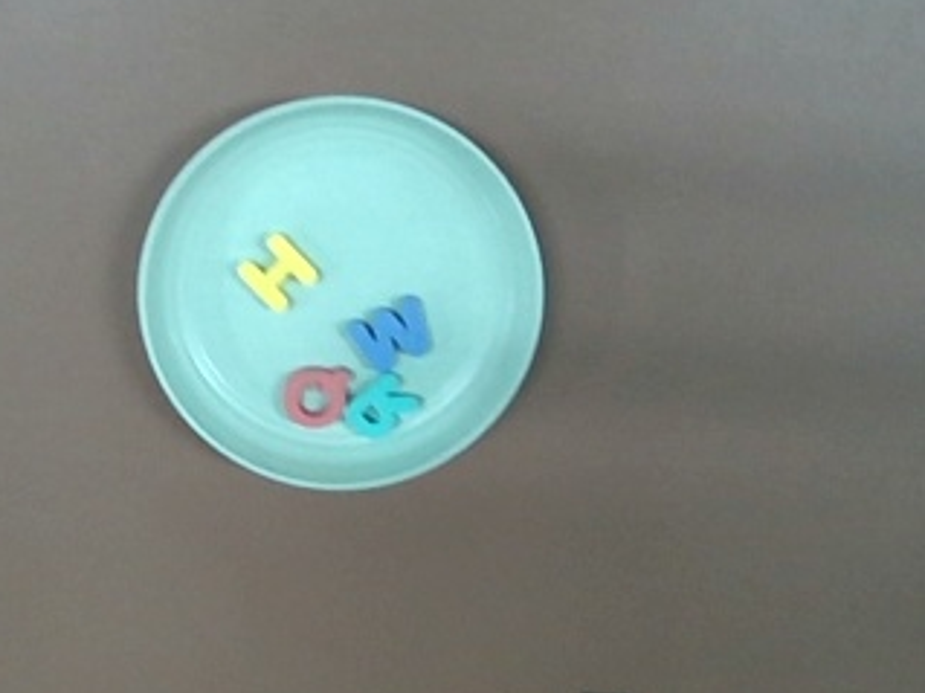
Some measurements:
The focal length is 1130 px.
1. Please check if the mint green plate's width goes beyond 40 centimeters.
A: No
B: Yes
A
